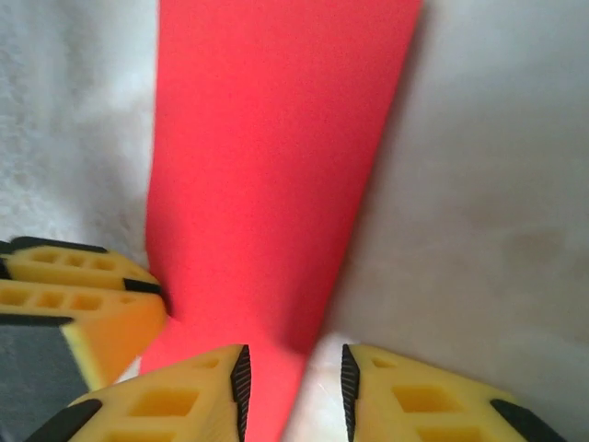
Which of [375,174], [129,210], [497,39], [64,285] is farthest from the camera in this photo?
[129,210]

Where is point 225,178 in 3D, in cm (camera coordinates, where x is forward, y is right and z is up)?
(11.5, -2.2, 1.5)

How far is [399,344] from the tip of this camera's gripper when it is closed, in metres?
0.027

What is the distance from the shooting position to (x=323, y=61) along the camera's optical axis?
8.3 cm

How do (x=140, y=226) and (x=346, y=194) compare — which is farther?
(x=140, y=226)

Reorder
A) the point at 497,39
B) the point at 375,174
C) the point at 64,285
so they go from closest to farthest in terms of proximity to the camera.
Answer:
the point at 497,39, the point at 375,174, the point at 64,285

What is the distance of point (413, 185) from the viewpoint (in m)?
0.075

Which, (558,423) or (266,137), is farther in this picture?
(266,137)

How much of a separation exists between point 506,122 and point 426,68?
0.059 feet

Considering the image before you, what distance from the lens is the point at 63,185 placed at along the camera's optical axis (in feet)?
0.763

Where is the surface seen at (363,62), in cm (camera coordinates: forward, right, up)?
(7.6, 1.5, 3.4)

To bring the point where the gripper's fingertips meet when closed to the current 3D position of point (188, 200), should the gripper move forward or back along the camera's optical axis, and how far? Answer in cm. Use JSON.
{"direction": "forward", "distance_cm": 3.9}

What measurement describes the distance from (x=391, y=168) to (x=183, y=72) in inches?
3.22

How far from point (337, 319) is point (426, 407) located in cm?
3.1

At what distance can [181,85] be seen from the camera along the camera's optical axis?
12.2 cm

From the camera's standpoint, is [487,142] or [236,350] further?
[236,350]

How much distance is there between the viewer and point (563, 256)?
0.196ft

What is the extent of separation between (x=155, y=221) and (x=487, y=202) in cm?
12.8

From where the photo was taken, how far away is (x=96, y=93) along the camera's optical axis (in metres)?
0.171

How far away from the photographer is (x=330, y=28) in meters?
0.080

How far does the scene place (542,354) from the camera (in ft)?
0.211

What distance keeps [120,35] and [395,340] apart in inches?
6.03

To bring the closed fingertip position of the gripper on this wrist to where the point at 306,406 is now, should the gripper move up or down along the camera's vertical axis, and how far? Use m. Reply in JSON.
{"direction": "down", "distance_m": 0.020}

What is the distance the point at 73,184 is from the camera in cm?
21.8

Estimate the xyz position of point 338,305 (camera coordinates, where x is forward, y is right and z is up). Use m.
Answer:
(0.094, 0.011, -0.021)

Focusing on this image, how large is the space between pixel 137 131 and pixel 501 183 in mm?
137

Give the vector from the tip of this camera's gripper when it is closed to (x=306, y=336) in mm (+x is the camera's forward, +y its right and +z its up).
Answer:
(10, 3, 3)
